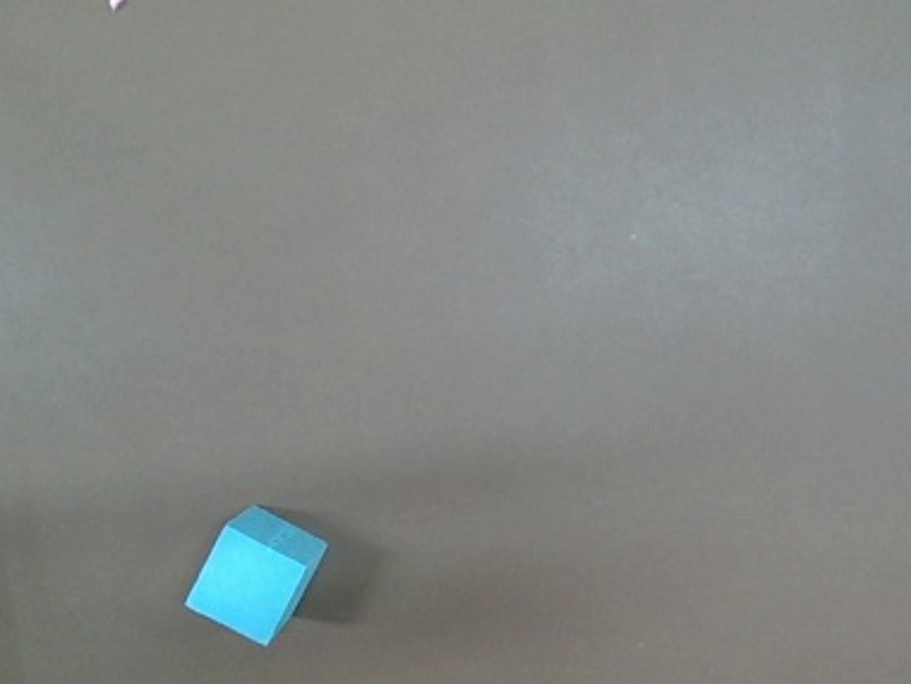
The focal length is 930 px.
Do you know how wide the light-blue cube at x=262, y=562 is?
I'd put it at 0.064 m.
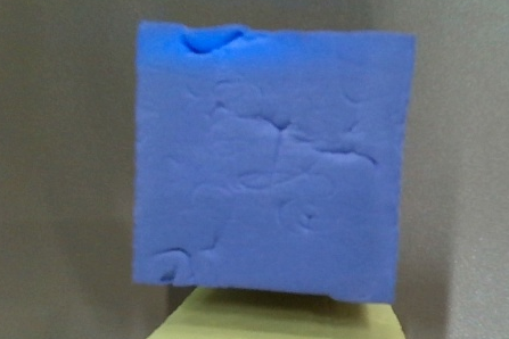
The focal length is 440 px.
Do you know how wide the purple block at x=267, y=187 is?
I'd put it at 0.058 m.
